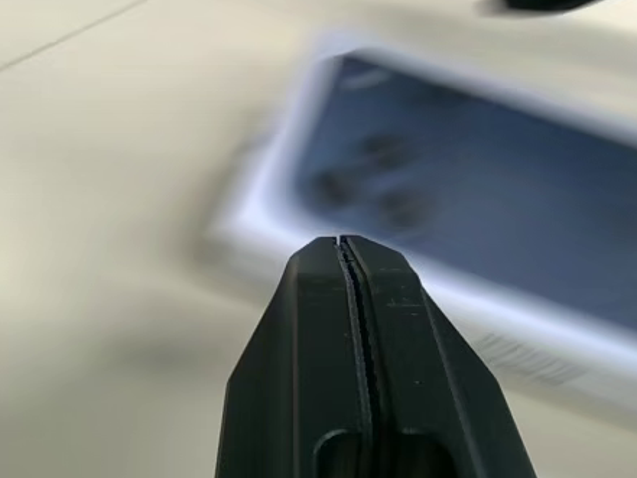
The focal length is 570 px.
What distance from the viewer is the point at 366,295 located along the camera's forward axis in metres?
0.073

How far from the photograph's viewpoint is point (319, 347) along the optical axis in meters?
0.066

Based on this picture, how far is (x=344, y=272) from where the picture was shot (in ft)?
0.257

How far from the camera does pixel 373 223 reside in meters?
0.154

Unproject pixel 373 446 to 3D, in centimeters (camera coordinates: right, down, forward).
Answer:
(0.6, 2.2, 6.1)

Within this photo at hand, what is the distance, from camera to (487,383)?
6.6cm

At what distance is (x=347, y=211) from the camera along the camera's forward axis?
0.511 ft

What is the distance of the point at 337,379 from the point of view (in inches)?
2.46

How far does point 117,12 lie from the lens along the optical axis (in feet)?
0.909

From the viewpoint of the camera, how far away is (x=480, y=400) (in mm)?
64
